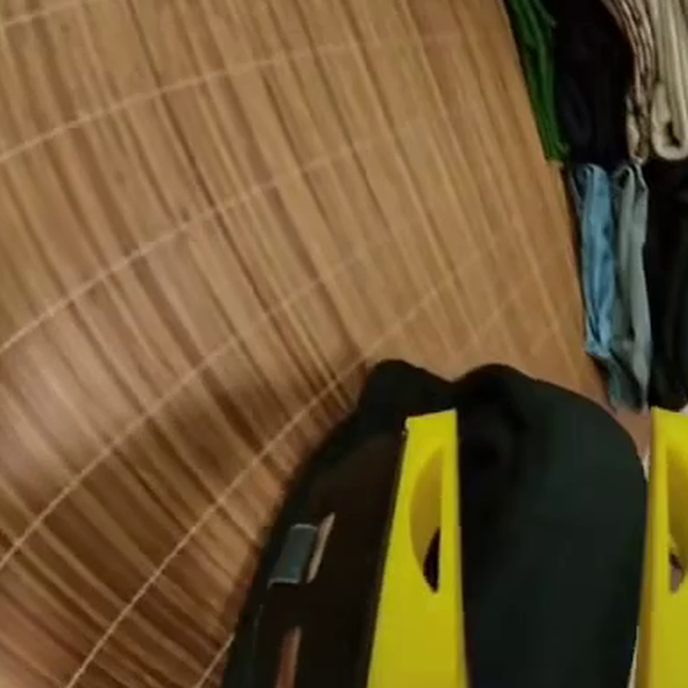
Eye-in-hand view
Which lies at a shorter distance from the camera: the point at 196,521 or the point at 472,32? point at 196,521
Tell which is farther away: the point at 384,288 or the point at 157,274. point at 384,288
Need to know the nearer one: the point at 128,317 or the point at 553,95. point at 128,317
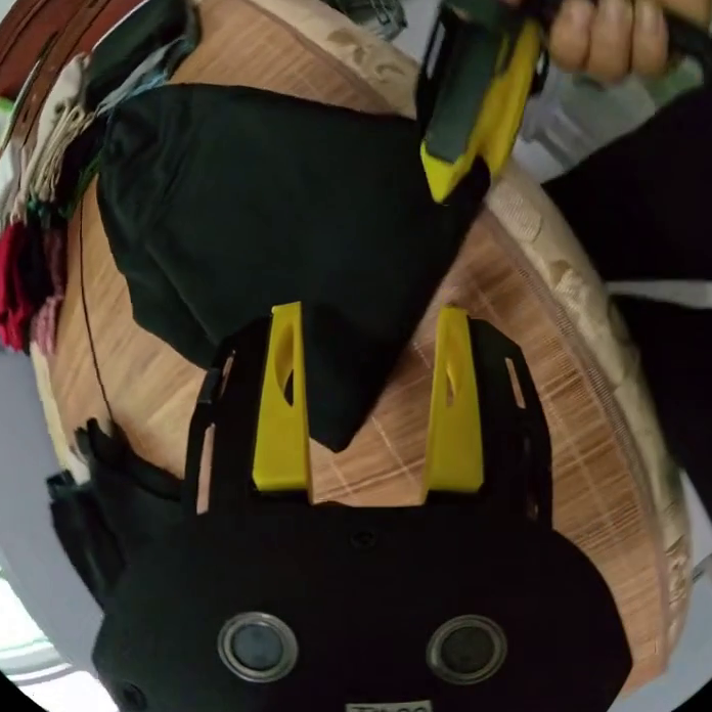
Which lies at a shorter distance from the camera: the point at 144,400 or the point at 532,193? point at 532,193
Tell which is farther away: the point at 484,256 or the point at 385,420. point at 385,420
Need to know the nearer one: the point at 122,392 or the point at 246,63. point at 246,63
